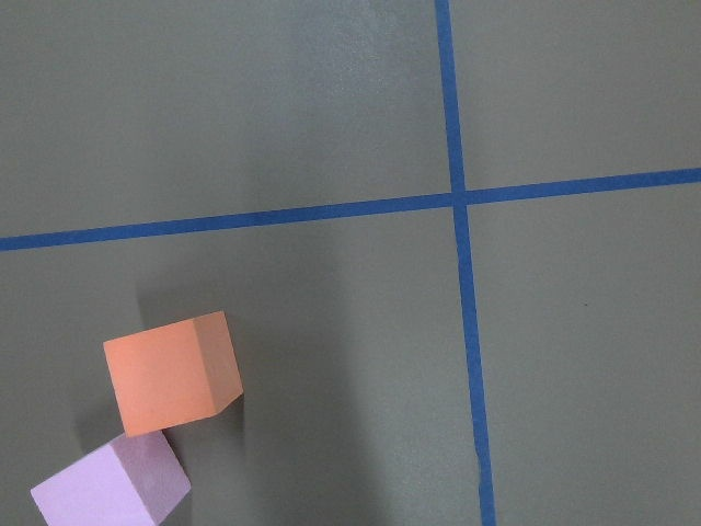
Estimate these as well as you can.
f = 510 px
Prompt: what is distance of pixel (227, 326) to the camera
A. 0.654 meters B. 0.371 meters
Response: B. 0.371 meters

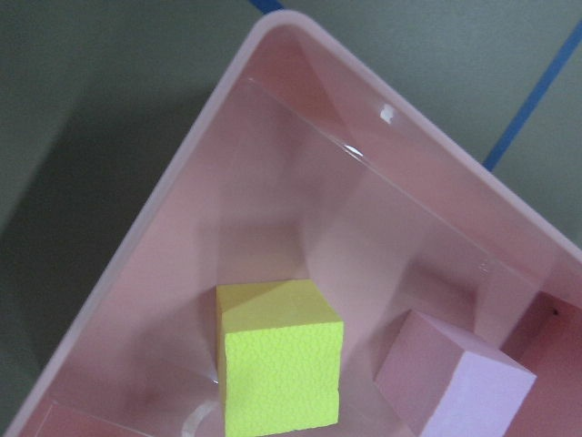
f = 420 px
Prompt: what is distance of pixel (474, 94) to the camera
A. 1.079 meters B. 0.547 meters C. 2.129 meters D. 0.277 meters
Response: D. 0.277 meters

